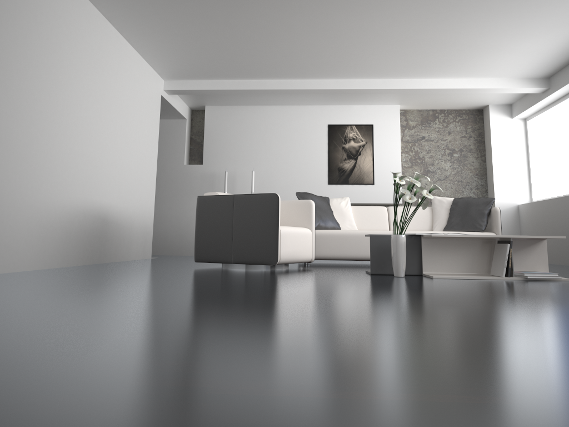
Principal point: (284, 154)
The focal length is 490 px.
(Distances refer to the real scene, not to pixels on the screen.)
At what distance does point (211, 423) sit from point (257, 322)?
86cm

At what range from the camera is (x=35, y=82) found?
381 cm

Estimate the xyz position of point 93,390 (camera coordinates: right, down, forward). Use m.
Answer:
(-0.32, 0.39, 0.81)

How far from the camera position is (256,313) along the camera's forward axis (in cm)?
169

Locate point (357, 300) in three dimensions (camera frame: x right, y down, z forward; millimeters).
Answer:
(318, 633, 2127)

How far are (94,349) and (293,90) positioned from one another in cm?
602

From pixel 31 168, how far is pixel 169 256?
3905mm

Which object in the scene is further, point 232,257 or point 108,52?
point 108,52

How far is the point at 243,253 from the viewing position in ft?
14.0

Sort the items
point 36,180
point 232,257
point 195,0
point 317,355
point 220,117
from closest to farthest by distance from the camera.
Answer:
point 317,355, point 36,180, point 232,257, point 195,0, point 220,117

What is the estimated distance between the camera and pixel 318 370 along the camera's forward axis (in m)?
0.96

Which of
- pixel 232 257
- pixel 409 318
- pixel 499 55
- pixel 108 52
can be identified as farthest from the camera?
pixel 499 55

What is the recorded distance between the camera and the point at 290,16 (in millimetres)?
4986

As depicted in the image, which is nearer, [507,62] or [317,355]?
[317,355]

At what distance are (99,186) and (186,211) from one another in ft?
10.3

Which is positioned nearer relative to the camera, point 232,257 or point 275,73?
point 232,257

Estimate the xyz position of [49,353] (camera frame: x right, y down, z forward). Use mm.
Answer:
(-512, 433, 1064)

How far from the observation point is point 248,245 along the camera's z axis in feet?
14.0

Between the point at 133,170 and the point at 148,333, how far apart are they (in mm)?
4798

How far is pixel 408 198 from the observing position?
3555 millimetres

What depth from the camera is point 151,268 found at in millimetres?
4219

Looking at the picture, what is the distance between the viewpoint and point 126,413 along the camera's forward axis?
0.71 m

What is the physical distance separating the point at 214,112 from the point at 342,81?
8.10ft
